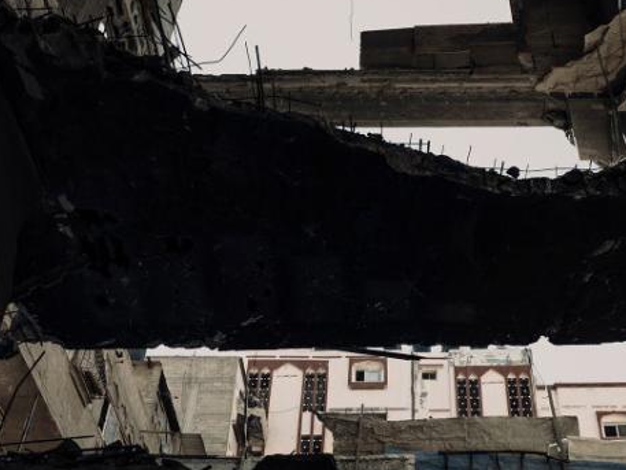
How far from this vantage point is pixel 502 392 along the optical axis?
47587 mm

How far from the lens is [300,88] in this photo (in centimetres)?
1117

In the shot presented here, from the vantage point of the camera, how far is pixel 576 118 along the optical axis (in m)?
10.8

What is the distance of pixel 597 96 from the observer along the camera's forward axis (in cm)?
1065

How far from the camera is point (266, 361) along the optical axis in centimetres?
5096

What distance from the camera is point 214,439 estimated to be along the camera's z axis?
3622cm

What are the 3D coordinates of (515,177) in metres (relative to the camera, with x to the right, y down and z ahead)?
(1.27, -0.36, 5.29)

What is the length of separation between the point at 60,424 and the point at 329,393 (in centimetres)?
3950

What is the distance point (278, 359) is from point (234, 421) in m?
11.7

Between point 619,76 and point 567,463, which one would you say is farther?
point 567,463

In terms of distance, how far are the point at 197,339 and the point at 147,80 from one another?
6.82ft

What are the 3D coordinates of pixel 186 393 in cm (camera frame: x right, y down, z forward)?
(-556, 708, 3782)

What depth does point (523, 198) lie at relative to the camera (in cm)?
524

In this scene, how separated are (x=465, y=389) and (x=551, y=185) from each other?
1754 inches

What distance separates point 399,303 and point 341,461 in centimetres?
1172

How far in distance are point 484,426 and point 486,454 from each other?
1.87m

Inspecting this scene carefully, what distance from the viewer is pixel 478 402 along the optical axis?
156ft

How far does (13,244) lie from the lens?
492 cm

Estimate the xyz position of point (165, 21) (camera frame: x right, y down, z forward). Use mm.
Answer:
(-1883, -2732, 11430)
